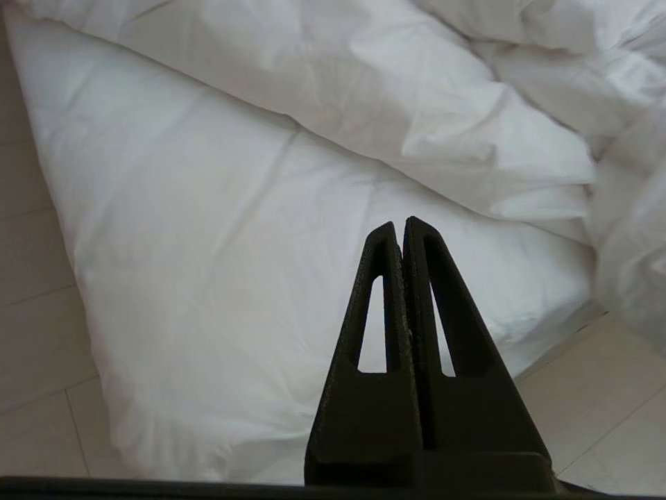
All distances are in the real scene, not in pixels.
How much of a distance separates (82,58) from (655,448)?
1.30 m

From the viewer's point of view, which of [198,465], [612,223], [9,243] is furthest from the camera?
[9,243]

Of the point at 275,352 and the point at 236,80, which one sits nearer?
the point at 275,352

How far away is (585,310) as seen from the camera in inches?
21.87

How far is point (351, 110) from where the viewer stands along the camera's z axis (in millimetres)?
418

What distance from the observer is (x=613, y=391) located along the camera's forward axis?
99.2 cm

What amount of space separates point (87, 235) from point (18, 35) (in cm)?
26.3

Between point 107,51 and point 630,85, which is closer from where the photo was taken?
point 630,85

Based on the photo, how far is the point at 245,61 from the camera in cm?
41.8

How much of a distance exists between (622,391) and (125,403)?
42.55 inches

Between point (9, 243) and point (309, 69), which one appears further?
point (9, 243)

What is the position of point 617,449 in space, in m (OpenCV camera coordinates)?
(0.635, 0.446, 0.950)

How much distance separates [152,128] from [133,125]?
0.058 ft

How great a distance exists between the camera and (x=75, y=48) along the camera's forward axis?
1.556ft

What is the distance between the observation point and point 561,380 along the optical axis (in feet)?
3.16

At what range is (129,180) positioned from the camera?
1.352 ft

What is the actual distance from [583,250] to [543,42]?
233 mm

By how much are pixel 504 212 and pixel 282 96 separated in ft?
0.81

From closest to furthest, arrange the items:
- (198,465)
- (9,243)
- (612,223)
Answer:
(198,465) < (612,223) < (9,243)

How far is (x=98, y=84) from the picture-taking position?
1.504 feet

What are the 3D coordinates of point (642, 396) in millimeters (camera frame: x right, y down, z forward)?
(738, 348, 1011)

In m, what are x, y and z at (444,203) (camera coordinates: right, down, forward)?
(0.118, -0.049, 0.469)

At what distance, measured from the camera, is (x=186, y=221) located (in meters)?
0.40
